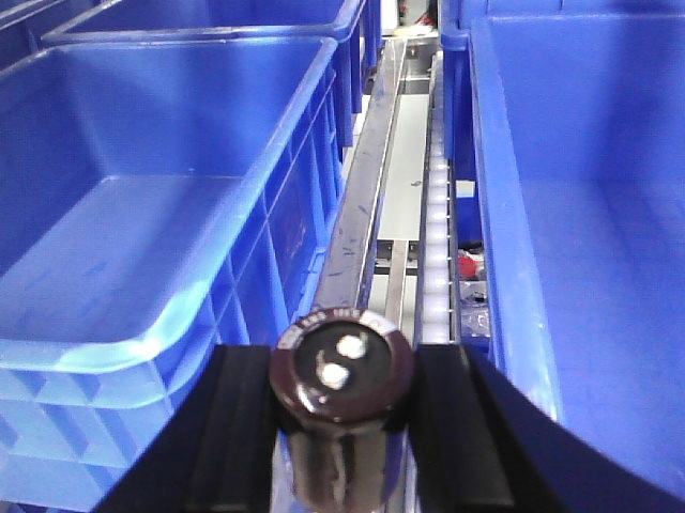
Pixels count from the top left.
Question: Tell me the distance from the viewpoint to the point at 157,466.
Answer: 7.4 centimetres

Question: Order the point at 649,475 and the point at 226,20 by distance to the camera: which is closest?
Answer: the point at 649,475

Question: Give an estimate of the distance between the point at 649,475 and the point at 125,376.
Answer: 29.6 centimetres

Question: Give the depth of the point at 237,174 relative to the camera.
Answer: 63.1 centimetres

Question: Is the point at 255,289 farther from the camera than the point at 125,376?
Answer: yes

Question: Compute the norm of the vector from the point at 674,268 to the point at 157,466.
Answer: 47.3 centimetres

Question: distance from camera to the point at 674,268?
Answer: 43.9 centimetres

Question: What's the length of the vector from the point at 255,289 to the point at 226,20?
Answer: 80.0 centimetres

